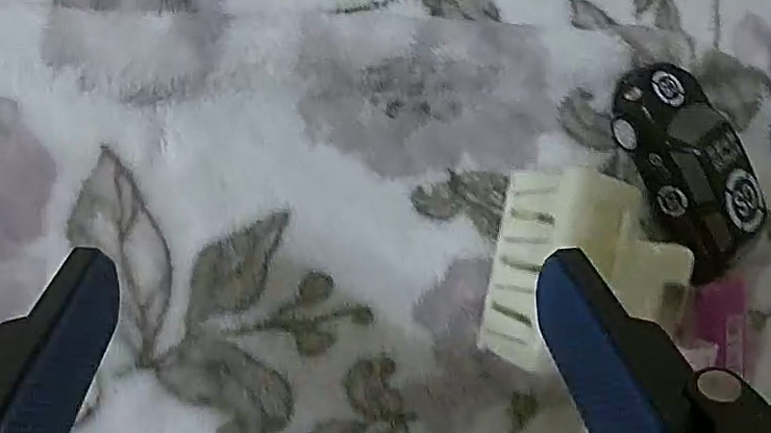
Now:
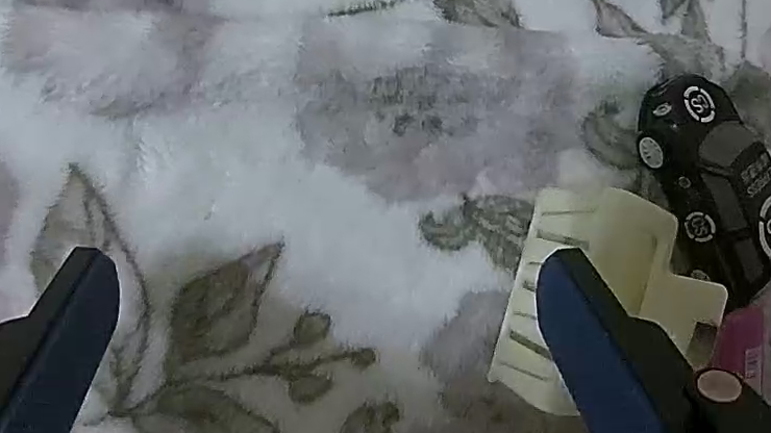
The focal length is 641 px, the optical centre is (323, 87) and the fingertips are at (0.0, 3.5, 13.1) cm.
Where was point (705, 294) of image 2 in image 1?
[671, 256]
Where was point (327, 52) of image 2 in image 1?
[324, 44]
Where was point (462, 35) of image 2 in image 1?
[444, 28]
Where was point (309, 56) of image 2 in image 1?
[309, 48]
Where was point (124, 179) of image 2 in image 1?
[149, 157]
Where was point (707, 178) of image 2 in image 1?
[677, 156]
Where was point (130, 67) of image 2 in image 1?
[153, 59]
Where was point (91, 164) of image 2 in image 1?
[120, 145]
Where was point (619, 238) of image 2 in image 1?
[593, 214]
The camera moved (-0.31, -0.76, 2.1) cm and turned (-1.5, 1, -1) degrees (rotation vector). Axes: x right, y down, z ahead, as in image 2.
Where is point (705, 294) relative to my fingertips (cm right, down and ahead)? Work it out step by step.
Match in image 1: (671, 256)
Lens distortion: too large to triangulate
Depth by eye ≈ 12.7 cm
Right of the camera ≈ 9.1 cm
Down from the camera ≈ 4.9 cm
From the fingertips = (right, down, depth) − fingertips = (9.1, 4.9, 12.7) − (0.0, 3.5, 13.1) = (9.1, 1.4, -0.4) cm
Would closing now pinch that exact spot? no
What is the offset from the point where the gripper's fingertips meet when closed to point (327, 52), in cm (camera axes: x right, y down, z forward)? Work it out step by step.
Match in image 1: (324, 44)
Lens distortion: small
With the camera's turn undone = (324, 44) rotated by (1.5, -1, 1) degrees = (314, 27)
Shift in y = 27 − 52 = -25 px
Pixels from centre = 27 − 87 = -60 px
Depth = (focal length × move down − pixels from centre × move ahead) / shift = (641 × (-0.76) − (-60) × 2.1) / (-25) = (-487.16 − (-126)) / (-25) = -361.16 / (-25) = 14.4 cm
Right of the camera = (x − centre x) × depth / focal length = (327 − 323) × 14.4 / 641 = 0.1 cm
Down from the camera = (y − centre y) × depth / focal length = (52 − 87) × 14.4 / 641 = -0.8 cm
From the fingertips = (right, down, depth) − fingertips = (0.1, -0.8, 14.4) − (0.0, 3.5, 13.1) = (0.1, -4.3, 1.3) cm
Would closing now pinch that exact spot? no
